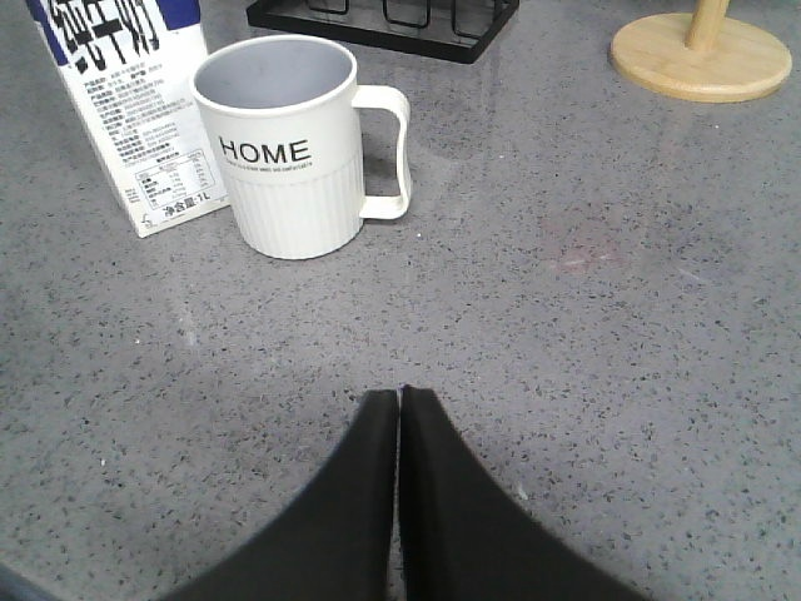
the cup near (289, 144) width, estimated:
4.0 in
real distance the cup near (289, 144) to the milk near (127, 119):
4.0 in
